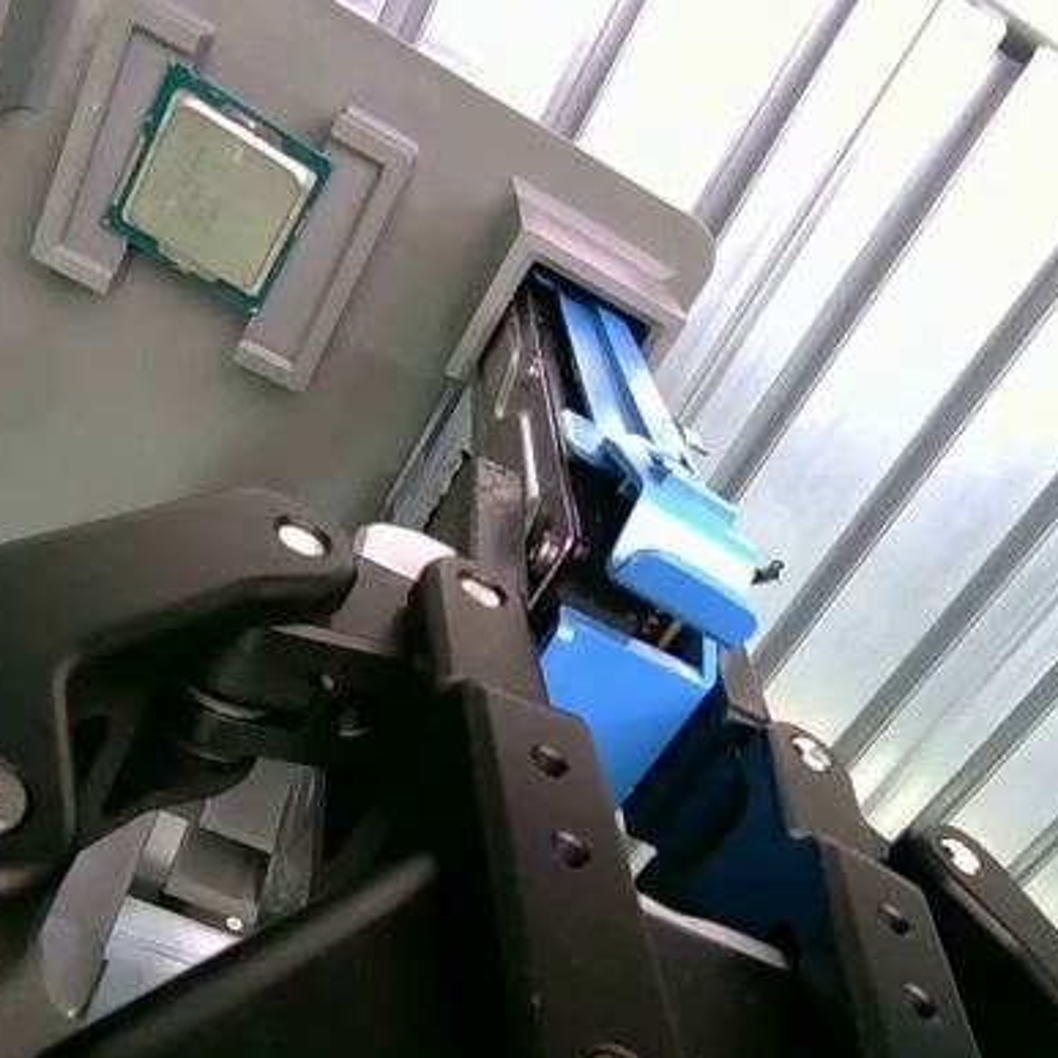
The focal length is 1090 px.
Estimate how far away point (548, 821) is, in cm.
8.3
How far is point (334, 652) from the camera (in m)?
0.110
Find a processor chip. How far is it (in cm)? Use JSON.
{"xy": [217, 190], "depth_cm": 22.5}
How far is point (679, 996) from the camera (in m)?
0.083
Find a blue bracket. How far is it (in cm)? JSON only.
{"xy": [679, 556], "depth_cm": 11.2}
